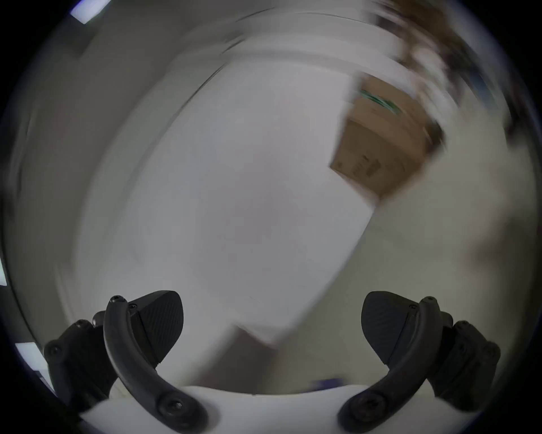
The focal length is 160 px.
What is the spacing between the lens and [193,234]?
54.02 inches

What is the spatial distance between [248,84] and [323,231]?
198.9cm

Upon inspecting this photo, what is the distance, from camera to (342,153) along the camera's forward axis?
0.983 metres

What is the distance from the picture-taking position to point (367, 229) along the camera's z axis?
3.484ft

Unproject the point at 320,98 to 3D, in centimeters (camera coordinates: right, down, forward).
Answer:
(52.6, -128.6, 136.5)

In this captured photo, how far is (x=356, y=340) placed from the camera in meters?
0.400

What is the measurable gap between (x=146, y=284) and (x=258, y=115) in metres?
2.265

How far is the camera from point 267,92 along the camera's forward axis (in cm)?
150.1

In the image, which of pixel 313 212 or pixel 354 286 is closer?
pixel 354 286

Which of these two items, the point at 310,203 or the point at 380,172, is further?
the point at 310,203

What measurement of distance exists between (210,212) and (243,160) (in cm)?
55.6

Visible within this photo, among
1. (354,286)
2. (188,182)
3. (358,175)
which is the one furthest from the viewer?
(188,182)

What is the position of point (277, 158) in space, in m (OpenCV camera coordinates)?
(0.055, -0.516, 1.334)

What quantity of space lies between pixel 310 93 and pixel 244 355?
2.442 m

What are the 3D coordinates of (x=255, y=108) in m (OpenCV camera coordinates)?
(-0.174, -1.196, 1.484)

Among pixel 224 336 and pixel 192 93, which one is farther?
pixel 192 93

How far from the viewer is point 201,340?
1.199 meters

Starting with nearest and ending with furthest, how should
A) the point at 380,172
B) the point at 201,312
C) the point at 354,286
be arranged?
the point at 354,286
the point at 380,172
the point at 201,312

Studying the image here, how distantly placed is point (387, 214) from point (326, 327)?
739mm

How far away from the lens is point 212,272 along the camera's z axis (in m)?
1.283

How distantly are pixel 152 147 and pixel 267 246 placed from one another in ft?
7.008

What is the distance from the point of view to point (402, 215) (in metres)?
0.633

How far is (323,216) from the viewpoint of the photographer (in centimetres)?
119.3
